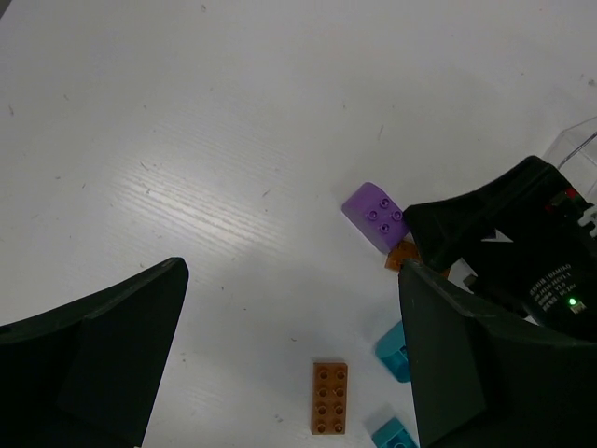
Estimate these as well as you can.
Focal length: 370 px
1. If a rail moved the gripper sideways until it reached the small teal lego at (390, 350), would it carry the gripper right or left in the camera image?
right
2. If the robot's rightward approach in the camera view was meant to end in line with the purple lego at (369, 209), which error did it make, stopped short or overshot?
stopped short
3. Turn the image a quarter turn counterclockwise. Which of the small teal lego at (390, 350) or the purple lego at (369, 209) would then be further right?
the small teal lego
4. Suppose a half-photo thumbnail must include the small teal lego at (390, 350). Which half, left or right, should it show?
right
